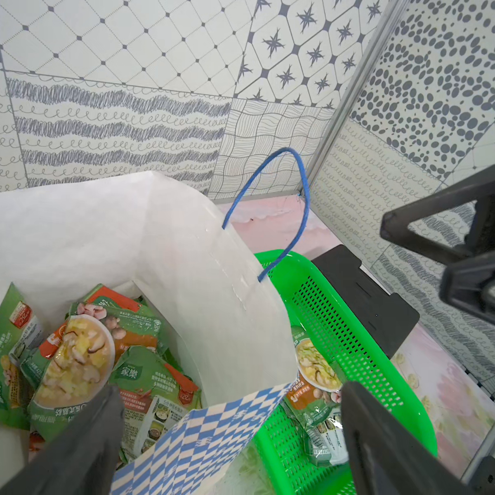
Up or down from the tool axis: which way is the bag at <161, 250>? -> down
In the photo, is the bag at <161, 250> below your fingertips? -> no
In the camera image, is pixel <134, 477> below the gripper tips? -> yes
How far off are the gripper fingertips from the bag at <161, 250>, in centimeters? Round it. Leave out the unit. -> 31
